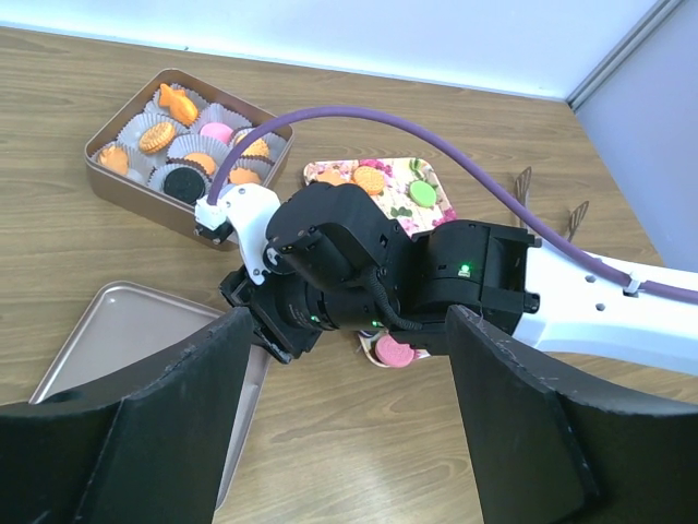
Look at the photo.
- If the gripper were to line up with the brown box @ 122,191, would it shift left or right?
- Left
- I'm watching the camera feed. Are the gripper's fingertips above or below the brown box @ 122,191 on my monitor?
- Below
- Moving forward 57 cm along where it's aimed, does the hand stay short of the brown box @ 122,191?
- No
